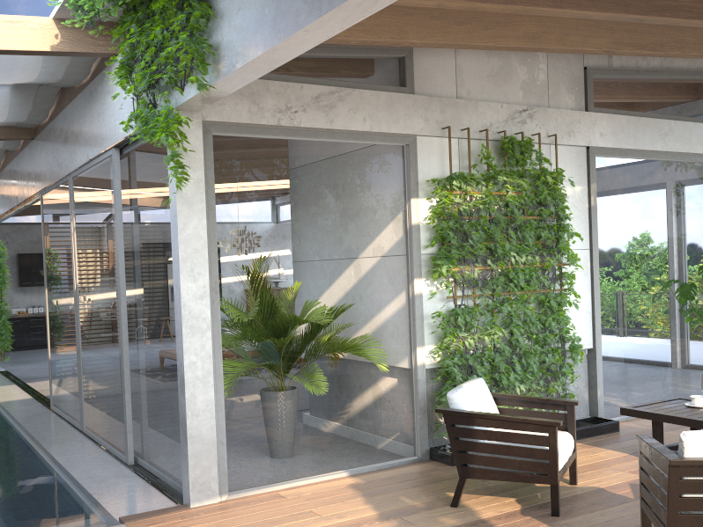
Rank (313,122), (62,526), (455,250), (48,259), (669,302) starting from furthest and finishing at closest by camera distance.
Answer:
(48,259)
(669,302)
(455,250)
(313,122)
(62,526)

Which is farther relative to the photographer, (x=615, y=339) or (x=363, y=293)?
(x=615, y=339)

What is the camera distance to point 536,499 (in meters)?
5.16

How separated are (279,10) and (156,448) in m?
3.83

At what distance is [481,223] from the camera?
6.41 metres

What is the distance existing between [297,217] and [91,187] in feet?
8.77

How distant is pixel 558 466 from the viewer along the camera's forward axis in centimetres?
482

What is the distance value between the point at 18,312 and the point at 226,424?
14666 mm

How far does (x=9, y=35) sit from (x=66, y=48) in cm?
42

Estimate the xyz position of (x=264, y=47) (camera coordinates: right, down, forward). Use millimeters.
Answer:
(-441, -1096, 4010)

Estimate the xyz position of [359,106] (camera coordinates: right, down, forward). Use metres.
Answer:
(0.07, -1.22, 6.07)

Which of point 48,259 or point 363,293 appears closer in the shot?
point 363,293

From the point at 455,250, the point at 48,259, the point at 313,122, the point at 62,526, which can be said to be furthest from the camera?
the point at 48,259

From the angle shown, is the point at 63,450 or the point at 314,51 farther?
the point at 63,450

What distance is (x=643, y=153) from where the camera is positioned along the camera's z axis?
777 cm

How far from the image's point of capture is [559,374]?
687 cm

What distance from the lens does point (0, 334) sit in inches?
592

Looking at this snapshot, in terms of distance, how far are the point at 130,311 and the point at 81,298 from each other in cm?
155

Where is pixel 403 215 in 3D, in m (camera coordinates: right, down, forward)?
(0.42, -0.39, 6.32)

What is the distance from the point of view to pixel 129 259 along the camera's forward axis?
6.74 metres

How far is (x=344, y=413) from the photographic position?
236 inches

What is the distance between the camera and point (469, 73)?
6.68 meters

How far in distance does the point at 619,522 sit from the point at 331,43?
367cm
